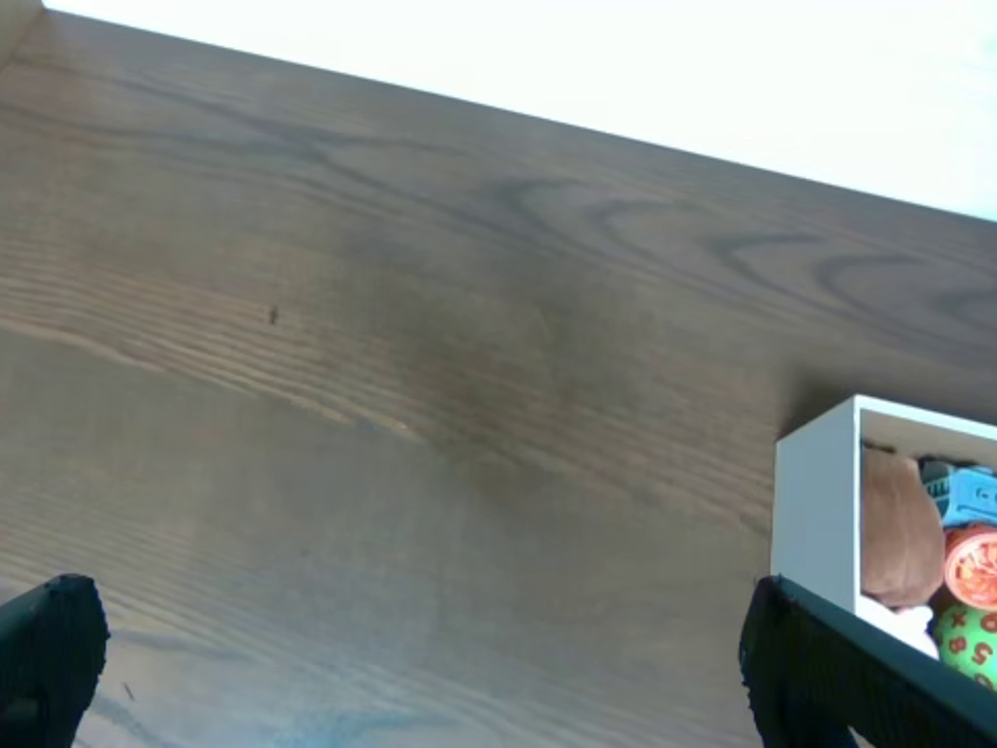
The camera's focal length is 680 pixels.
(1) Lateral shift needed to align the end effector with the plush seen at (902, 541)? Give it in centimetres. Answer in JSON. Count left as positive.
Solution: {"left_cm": -30.7}
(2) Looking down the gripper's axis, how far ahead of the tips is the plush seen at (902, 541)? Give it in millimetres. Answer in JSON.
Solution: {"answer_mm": 257}
